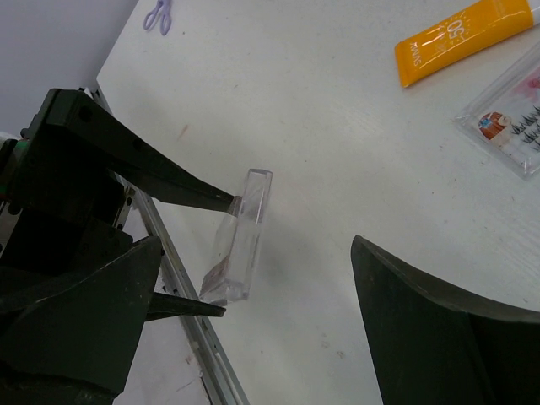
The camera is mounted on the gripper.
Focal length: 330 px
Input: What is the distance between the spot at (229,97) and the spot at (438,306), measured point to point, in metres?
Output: 0.399
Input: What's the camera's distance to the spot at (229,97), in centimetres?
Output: 42.6
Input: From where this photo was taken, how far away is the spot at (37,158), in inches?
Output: 6.1
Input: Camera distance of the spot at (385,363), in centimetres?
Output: 10.5
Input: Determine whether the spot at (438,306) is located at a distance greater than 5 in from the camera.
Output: no
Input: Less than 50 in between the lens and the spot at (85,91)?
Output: yes
